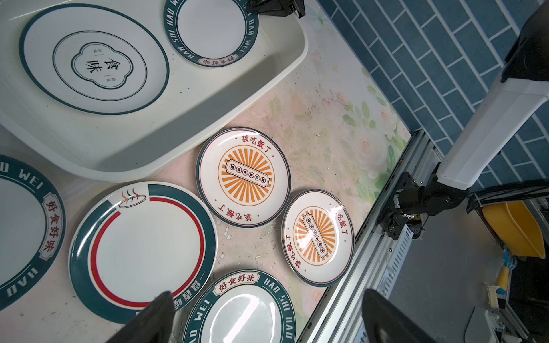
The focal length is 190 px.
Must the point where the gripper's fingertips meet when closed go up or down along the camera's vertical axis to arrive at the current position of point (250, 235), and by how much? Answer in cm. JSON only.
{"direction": "down", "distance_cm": 3.3}

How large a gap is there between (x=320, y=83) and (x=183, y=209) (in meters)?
0.449

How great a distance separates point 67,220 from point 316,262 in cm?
40.4

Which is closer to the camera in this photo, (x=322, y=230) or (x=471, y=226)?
(x=322, y=230)

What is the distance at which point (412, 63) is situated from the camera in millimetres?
581

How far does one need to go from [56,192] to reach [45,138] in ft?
0.229

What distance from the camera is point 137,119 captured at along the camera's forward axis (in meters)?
0.314

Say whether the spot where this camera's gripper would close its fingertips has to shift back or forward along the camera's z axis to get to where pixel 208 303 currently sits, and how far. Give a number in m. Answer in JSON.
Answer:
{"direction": "forward", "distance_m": 0.199}

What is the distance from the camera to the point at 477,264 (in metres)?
0.618

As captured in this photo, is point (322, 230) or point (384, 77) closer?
point (322, 230)

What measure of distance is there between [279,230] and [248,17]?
0.400m

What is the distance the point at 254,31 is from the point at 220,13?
0.077 meters

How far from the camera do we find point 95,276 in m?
0.252

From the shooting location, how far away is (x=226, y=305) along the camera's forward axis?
311mm

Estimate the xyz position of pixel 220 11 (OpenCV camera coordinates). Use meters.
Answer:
(-0.095, -0.331, 0.390)

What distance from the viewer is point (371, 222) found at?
18.74 inches

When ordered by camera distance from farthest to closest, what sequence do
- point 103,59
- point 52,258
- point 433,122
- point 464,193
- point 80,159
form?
point 433,122 > point 464,193 > point 103,59 > point 80,159 > point 52,258

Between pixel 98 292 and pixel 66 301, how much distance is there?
0.126 ft

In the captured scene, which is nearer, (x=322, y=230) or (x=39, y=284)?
(x=39, y=284)

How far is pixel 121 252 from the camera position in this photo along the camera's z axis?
27.2 cm

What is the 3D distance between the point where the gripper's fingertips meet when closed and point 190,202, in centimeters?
25.2

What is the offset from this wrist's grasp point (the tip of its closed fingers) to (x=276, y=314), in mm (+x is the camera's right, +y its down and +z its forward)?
(17, 156, 242)

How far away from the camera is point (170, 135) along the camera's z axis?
0.329 m

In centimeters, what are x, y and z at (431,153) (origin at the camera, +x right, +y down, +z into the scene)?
(55.5, -10.5, 65.0)

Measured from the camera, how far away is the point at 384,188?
1.724ft

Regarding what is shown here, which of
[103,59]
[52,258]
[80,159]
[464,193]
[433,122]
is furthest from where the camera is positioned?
[433,122]

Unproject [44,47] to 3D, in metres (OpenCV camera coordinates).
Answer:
(-0.312, -0.184, 0.272)
